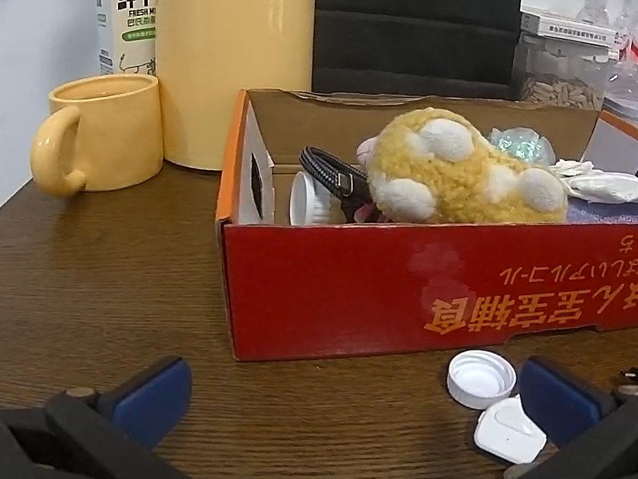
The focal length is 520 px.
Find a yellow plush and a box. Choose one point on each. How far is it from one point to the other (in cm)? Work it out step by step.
Yellow plush: at (430, 166), depth ≈ 23.0 cm
Box: at (350, 287), depth ≈ 21.1 cm
Gap in the image plane ≈ 6.4 cm
Depth gap = 23.0 - 21.1 = 1.9 cm
Straight-line distance = √(gap in the image plane² + depth gap²) = √(6.4² + 1.9²) = 6.7 cm
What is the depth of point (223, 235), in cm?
19.2
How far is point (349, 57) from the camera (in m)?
0.529
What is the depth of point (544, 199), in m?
0.228
